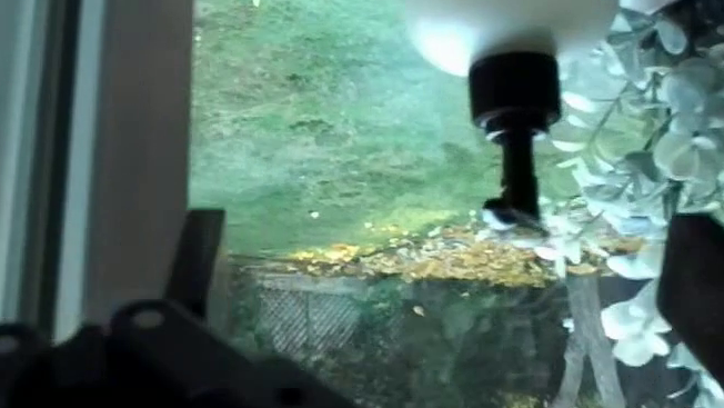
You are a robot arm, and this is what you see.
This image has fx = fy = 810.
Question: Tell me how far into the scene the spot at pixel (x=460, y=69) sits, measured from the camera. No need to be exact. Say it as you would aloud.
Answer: twenty-six centimetres

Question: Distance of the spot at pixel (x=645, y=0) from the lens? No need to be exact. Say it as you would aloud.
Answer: thirty-two centimetres

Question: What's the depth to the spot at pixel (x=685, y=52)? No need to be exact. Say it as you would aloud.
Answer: thirty-one centimetres

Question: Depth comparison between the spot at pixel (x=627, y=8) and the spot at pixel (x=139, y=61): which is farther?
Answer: the spot at pixel (x=627, y=8)

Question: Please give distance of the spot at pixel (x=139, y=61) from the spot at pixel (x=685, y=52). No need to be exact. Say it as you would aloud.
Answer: twenty centimetres

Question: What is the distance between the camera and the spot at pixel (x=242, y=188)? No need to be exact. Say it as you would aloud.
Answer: thirty-seven centimetres

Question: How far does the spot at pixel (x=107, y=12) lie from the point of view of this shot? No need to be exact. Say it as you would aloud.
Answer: twenty-two centimetres

